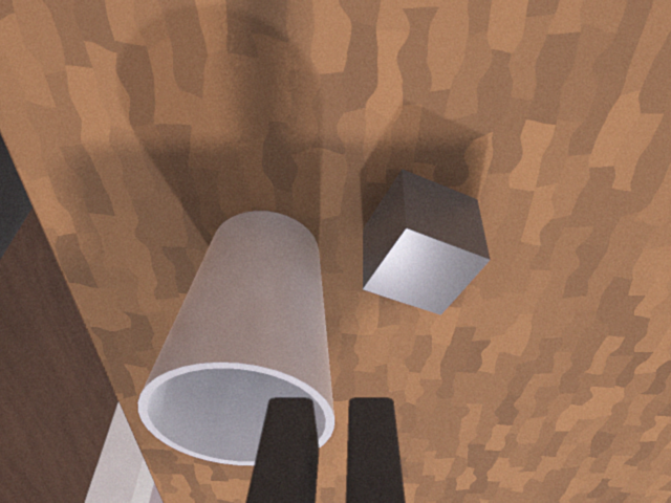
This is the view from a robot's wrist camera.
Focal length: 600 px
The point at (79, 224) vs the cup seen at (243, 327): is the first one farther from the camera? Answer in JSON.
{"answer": true}
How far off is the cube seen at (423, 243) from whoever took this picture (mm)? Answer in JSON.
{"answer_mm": 218}
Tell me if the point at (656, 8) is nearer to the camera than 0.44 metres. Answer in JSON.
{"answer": true}
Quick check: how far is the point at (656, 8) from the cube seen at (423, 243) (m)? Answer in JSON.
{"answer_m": 0.107}
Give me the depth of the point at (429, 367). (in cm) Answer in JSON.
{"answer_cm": 33.1}
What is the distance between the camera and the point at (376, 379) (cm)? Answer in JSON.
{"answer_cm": 34.1}
